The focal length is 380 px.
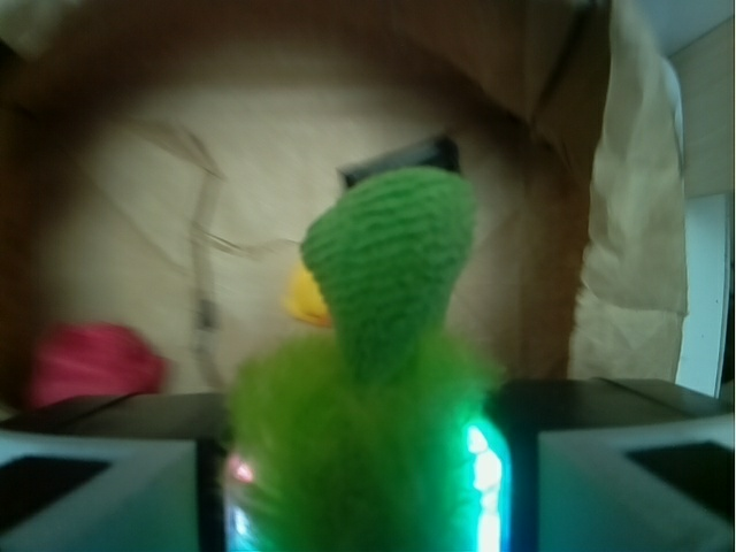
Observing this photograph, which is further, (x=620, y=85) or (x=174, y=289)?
(x=174, y=289)

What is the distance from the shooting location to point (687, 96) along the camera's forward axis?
0.170 meters

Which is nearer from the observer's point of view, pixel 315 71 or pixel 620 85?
pixel 620 85

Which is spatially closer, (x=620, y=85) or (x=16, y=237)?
(x=620, y=85)

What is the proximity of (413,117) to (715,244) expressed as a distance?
0.591 feet

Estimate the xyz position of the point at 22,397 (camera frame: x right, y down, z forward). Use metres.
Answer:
(-0.165, 0.058, 0.176)

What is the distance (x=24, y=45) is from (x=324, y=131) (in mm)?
133

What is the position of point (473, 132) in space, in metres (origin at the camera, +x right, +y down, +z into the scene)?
(0.059, -0.071, 0.178)

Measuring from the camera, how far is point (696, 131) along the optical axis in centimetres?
16.8

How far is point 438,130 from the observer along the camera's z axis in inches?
7.03

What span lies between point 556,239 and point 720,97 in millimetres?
103

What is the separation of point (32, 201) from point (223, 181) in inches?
3.85

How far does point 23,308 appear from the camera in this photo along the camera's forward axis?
0.584ft

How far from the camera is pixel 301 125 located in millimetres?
179

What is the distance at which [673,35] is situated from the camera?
6.25 inches

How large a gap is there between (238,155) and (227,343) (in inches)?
3.62

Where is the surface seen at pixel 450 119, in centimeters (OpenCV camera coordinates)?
(4.8, -7.7, 17.8)

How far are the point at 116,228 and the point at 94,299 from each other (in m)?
0.038

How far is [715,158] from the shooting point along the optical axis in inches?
6.27

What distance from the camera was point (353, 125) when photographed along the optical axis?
0.178 meters

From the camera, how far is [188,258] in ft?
0.607
